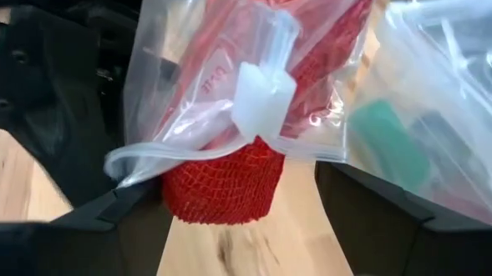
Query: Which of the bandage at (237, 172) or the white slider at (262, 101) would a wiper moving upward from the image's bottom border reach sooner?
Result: the bandage
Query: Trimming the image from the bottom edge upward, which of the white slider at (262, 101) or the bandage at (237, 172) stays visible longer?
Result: the white slider
